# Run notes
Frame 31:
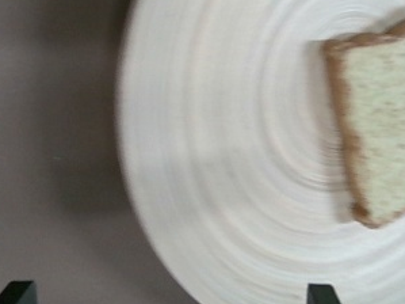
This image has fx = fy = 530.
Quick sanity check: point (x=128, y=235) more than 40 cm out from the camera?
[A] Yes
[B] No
B
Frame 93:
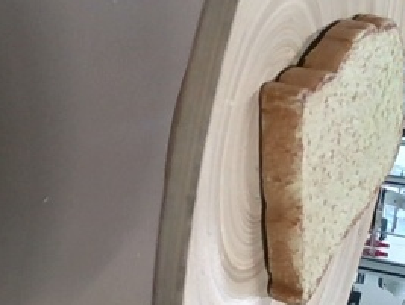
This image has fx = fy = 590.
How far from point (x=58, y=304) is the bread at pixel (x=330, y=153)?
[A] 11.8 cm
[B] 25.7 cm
B
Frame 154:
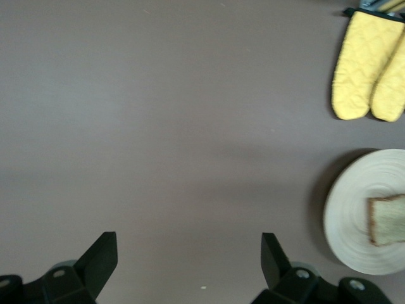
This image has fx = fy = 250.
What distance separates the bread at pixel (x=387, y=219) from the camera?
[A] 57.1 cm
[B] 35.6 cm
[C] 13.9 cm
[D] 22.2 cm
A
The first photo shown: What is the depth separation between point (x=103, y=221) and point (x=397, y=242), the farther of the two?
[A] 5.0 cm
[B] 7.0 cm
B
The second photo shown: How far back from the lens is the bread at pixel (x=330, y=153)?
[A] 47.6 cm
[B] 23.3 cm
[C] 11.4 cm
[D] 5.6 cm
B
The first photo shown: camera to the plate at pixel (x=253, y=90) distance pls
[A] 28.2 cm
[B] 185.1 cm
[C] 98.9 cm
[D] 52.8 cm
A
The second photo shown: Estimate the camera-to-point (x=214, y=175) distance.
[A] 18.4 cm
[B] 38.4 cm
A
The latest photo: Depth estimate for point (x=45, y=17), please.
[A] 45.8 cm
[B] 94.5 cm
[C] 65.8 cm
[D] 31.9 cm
A
